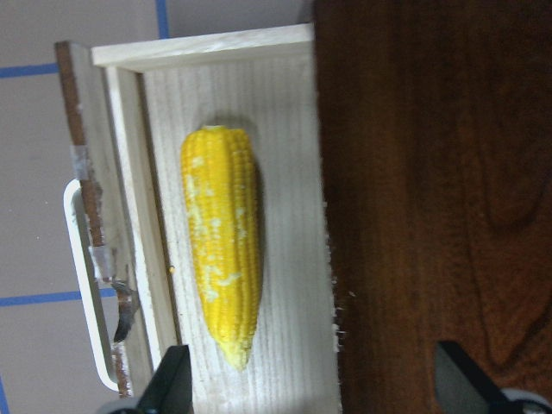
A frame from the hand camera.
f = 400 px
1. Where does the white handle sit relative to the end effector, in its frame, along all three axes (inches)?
left by 6.1 inches, then up by 1.8 inches, then forward by 4.9 inches
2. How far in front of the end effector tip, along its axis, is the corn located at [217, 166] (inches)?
4.3 inches
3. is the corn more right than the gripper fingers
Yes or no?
no
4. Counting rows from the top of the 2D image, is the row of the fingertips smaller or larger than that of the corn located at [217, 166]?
larger
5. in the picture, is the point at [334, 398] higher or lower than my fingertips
lower
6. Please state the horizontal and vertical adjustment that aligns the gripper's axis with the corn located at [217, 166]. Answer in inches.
left by 2.1 inches, then up by 2.9 inches
